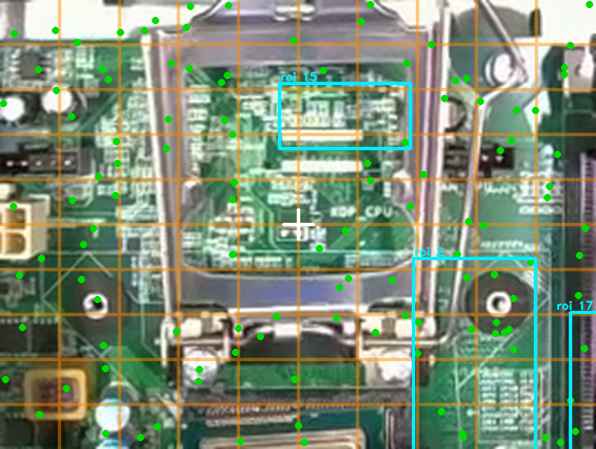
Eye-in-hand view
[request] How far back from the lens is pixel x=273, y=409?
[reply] About 16.7cm
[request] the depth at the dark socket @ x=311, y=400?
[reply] About 16.7cm
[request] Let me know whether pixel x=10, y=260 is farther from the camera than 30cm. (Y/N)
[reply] N
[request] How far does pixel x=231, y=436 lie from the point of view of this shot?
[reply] About 16.7cm
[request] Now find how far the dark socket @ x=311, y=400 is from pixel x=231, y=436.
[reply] About 1.6cm
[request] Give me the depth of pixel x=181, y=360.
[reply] About 16.5cm
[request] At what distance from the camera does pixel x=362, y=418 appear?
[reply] About 16.8cm
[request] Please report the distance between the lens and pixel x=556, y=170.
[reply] About 16.9cm
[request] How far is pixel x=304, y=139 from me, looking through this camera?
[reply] About 16.5cm
